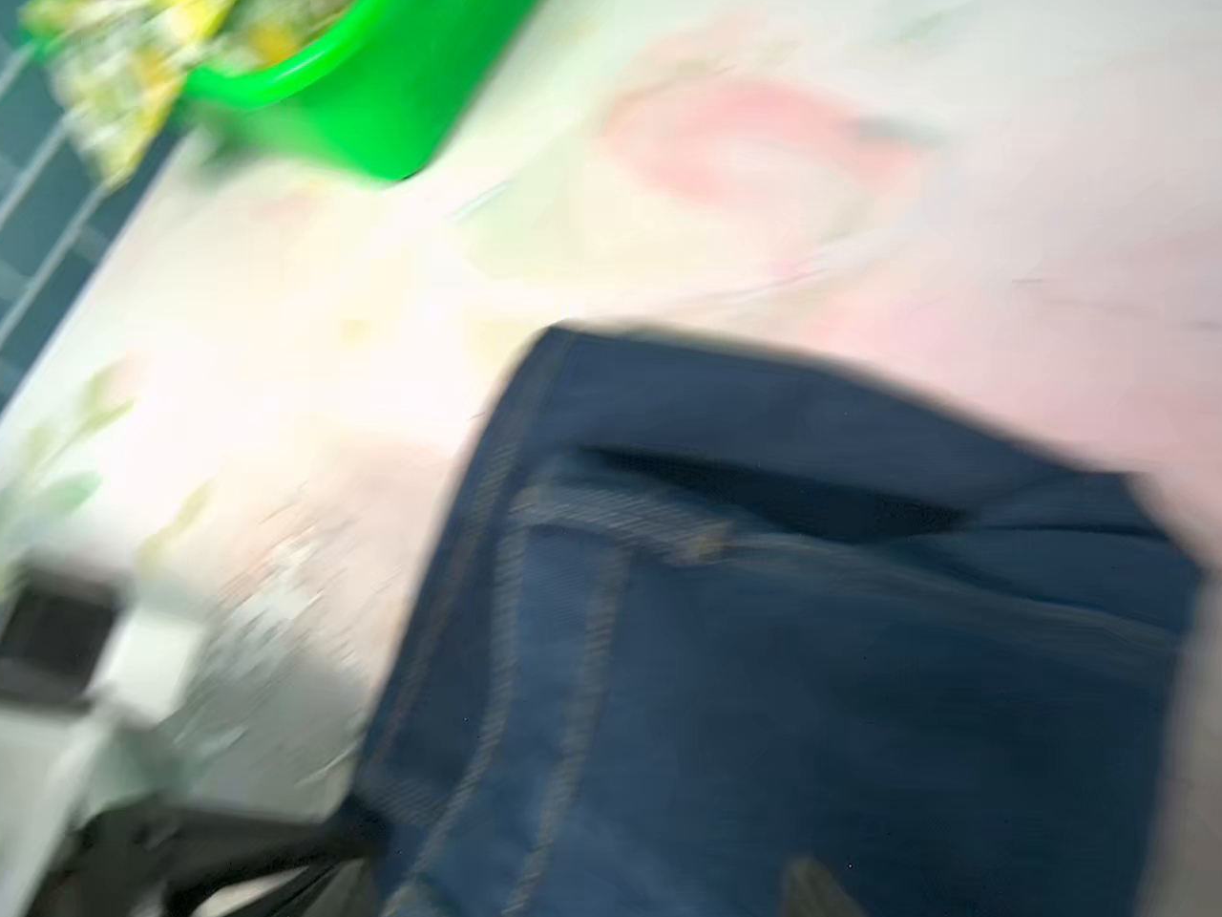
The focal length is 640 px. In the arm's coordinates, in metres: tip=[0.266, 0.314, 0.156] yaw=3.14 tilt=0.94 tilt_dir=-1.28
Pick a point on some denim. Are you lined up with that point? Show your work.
Denim: pixel (786, 625)
Where the gripper would land if lowered straight down: (678, 858)
Offset right in the image ≈ 0.033 m
Offset up in the image ≈ 0.052 m
Image right, in the arm's axes = (cos(yaw), sin(yaw)) = (cos(3.14), sin(3.14)) = (-1.000, 0.002)
Image up, in the arm's axes = (-sin(yaw), cos(yaw)) = (-0.002, -1.000)
Move = offset right * image right + offset up * image up = 0.033 * (-1.000, 0.002) + 0.052 * (-0.002, -1.000) = (-0.033, -0.052) m
Goal = tip + move = (0.266, 0.314) + (-0.033, -0.052) = (0.233, 0.262) m
Distance to move = sqrt((-0.033)^2 + (-0.052)^2) = 0.062 m
Lined up (within 0.02 m)? 0.062 >= 0.02, so no
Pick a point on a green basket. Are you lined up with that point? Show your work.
Green basket: pixel (359, 103)
Where the gripper would land if lowered straight down: (678, 858)
Offset right in the image ≈ -0.149 m
Offset up in the image ≈ 0.333 m
Image right, in the arm's axes = (cos(yaw), sin(yaw)) = (cos(3.14), sin(3.14)) = (-1.000, 0.002)
Image up, in the arm's axes = (-sin(yaw), cos(yaw)) = (-0.002, -1.000)
Move = offset right * image right + offset up * image up = -0.149 * (-1.000, 0.002) + 0.333 * (-0.002, -1.000) = (0.148, -0.333) m
Goal = tip + move = (0.266, 0.314) + (0.148, -0.333) = (0.414, -0.019) m
Distance to move = sqrt(0.148^2 + (-0.333)^2) = 0.364 m
Lined up (within 0.02 m)? 0.364 >= 0.02, so no
